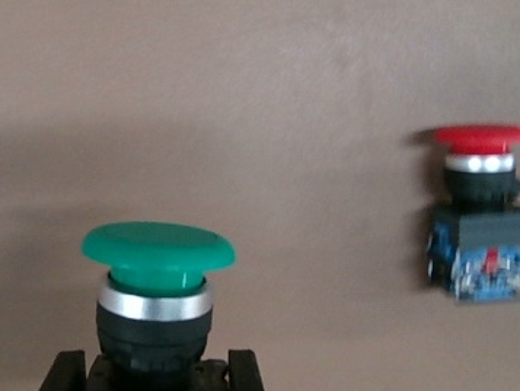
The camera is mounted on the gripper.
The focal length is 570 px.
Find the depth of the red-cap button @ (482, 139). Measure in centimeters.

approx. 23.9 centimeters

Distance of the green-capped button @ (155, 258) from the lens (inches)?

approx. 5.4 inches

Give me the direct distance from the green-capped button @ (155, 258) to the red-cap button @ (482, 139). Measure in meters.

approx. 0.172 meters

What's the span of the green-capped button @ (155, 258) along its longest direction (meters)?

approx. 0.035 meters

